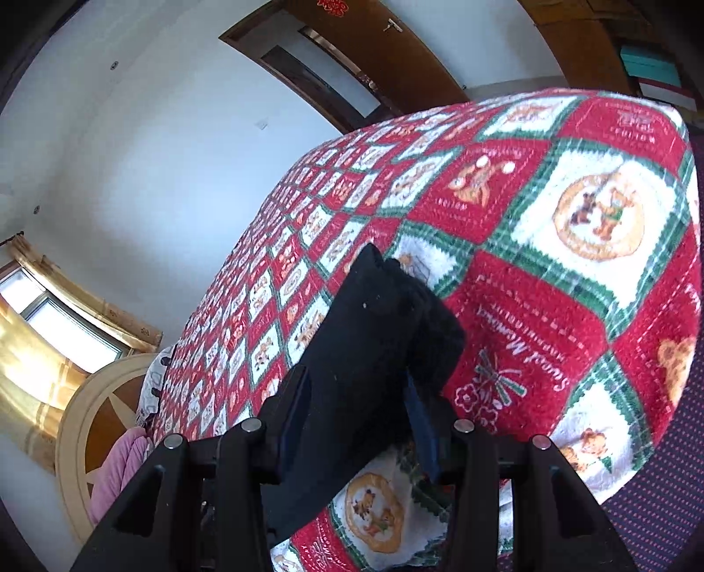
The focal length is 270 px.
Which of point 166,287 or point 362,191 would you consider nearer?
point 362,191

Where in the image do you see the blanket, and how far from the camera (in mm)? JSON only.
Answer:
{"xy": [572, 229], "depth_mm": 90}

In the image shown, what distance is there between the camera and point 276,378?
31.4cm

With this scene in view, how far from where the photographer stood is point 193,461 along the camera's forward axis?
0.060 m

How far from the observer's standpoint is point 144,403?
1.034 meters

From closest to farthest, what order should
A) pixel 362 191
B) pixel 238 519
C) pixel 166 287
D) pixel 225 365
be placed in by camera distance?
pixel 238 519 < pixel 362 191 < pixel 225 365 < pixel 166 287

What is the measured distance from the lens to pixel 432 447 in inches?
2.71

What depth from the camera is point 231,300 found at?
77.9 cm

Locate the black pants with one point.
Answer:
(374, 335)

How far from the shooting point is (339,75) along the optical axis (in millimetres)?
3086

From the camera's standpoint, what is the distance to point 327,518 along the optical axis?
147 mm

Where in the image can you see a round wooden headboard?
(93, 418)

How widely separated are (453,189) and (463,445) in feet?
0.559

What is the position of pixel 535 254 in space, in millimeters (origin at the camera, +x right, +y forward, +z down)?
(82, 101, -22)

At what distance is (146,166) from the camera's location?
1.650 meters

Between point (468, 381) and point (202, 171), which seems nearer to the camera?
point (468, 381)

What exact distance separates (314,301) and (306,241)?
26.1 centimetres

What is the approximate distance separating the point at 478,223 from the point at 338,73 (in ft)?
15.022

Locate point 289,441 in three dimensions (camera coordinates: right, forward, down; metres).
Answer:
(-0.021, 0.077, 0.045)

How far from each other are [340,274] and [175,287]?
2563 millimetres
